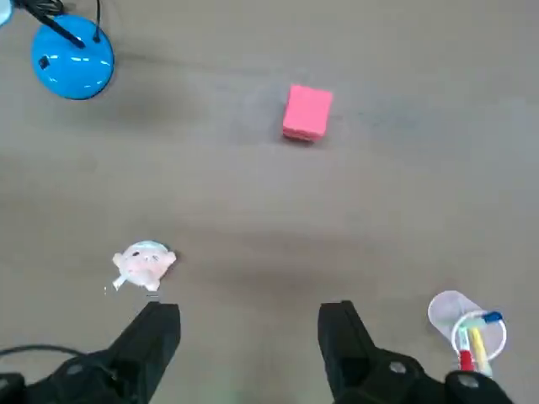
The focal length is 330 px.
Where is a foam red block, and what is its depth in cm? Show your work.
Location: (309, 104)
Opposite edges: (285, 109), (327, 118)
Size in pixels = √((327 − 285)² + (118 − 109)²) = 43 px
Actual size ≈ 6.1 cm
Depth = focal length × actual size ÷ size in pixels = 330 × 6.1 ÷ 43 = 46.8 cm
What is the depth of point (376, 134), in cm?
58.6
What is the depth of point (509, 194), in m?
0.60
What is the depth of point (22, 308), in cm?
64.2
